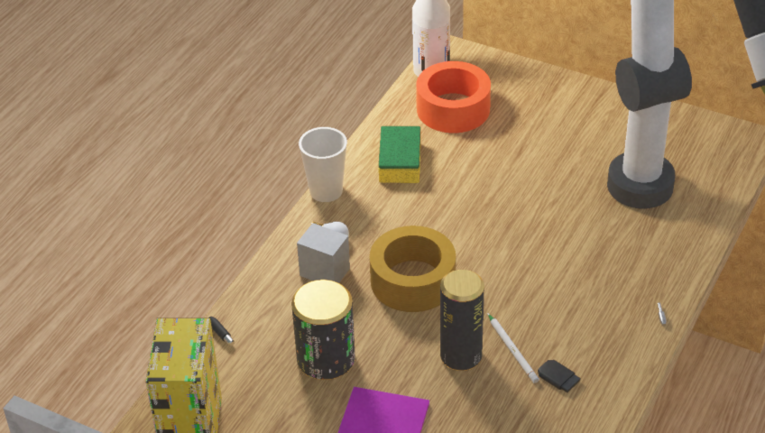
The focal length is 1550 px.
the point at (174, 179) vs the plug seen at (558, 375) farther = the point at (174, 179)
spatial distance the plug seen at (558, 375) to the can seen at (324, 329) = 0.3 m
range the point at (523, 175) to the point at (594, 97) = 0.2 m
the can seen at (324, 329) depth = 1.9 m
camera-to-point at (594, 97) distance = 2.3 m
the point at (523, 175) distance to camera = 2.2 m
distance from camera to the point at (540, 332) = 2.0 m
